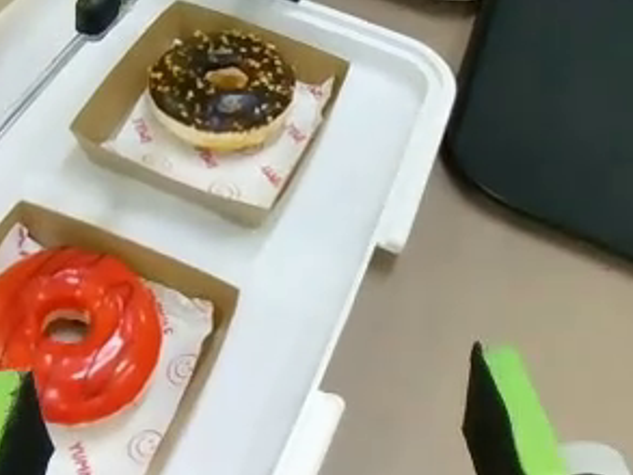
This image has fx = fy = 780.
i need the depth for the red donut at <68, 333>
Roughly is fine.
About 0.37 metres
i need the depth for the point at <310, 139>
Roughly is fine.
About 0.49 metres
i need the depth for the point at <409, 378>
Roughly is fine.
About 0.42 metres
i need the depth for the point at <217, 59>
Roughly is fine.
About 0.49 metres
